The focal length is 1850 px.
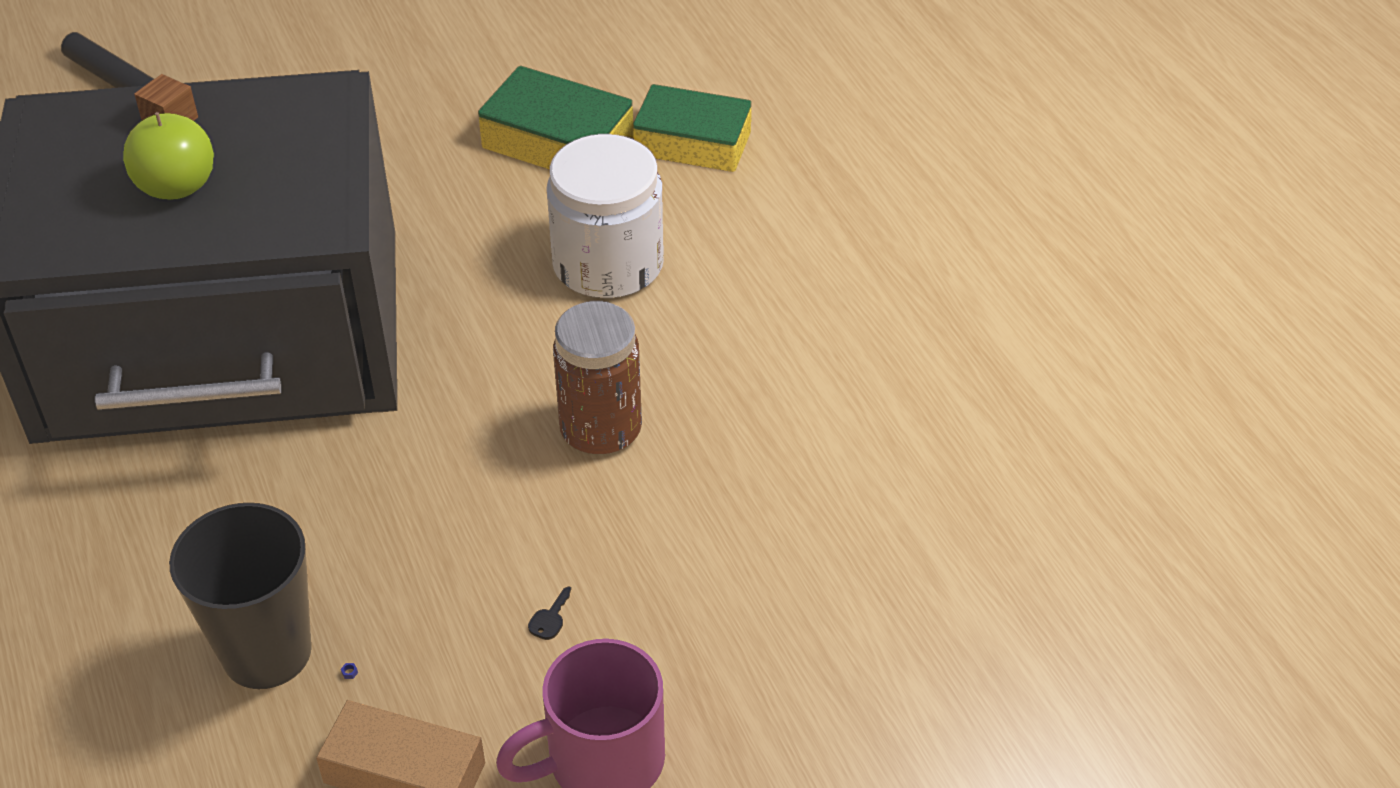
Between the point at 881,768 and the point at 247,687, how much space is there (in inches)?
16.46

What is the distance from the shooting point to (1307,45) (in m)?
1.70

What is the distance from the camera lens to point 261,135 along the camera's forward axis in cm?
135.6

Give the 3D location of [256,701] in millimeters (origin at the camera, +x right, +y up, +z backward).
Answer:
(-290, -201, -1213)

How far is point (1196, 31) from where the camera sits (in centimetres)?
171.0

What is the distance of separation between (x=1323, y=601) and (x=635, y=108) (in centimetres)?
72.4

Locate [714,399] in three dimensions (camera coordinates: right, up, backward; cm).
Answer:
(1.1, -0.4, -139.6)

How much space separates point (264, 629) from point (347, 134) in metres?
0.39

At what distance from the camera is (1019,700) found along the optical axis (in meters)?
1.21

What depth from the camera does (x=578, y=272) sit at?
145.0cm

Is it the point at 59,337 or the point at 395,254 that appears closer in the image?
the point at 59,337

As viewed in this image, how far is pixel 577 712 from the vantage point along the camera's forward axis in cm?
119.8

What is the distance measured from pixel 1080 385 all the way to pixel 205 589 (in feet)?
2.15

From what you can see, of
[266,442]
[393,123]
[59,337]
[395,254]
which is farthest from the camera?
[393,123]

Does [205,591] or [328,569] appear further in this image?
[328,569]

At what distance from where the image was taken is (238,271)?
4.166 feet

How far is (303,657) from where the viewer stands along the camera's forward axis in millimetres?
1222

